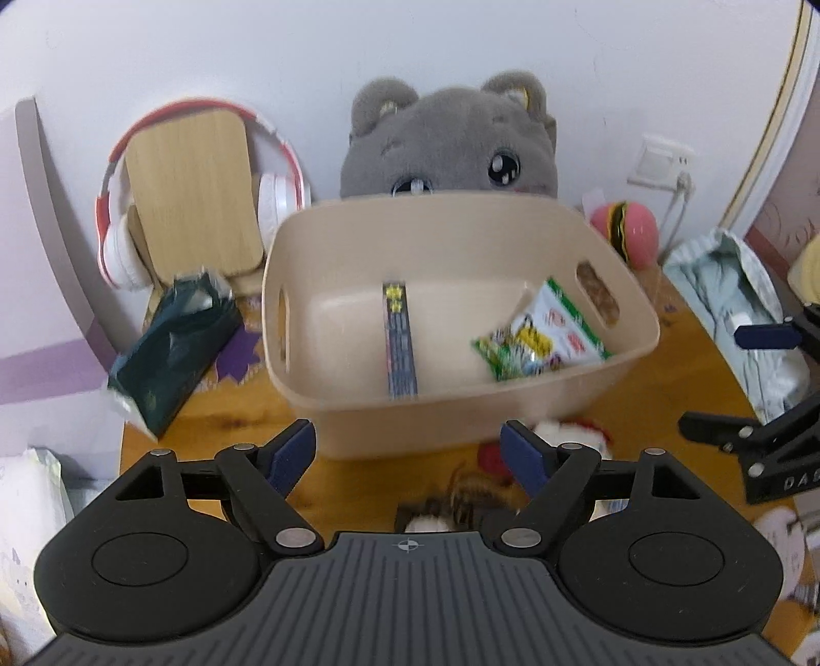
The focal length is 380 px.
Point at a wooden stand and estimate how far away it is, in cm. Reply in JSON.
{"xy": [189, 188], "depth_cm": 31.9}
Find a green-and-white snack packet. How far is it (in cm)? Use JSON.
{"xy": [542, 337], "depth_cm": 31.0}
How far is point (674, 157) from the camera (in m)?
0.47
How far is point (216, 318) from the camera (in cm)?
33.2
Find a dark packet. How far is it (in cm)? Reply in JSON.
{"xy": [169, 349], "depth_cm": 29.4}
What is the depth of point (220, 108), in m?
0.28
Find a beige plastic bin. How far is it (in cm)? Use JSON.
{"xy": [565, 406], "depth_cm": 27.9}
